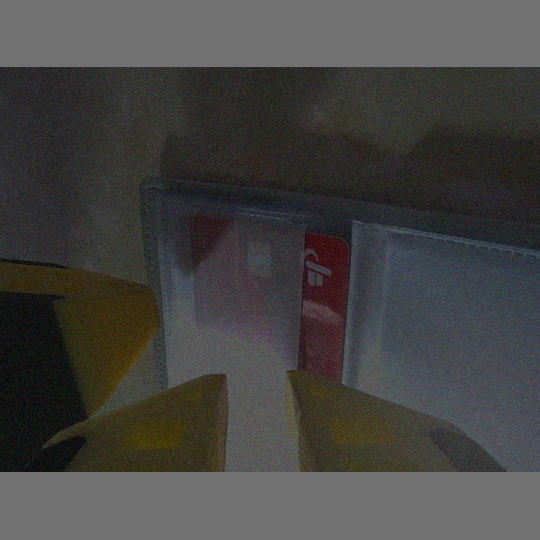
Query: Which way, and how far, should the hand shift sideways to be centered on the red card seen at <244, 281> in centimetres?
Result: left by 0.3
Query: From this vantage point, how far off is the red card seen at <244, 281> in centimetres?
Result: 12.9
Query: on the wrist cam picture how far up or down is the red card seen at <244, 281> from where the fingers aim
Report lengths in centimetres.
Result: up by 0.5
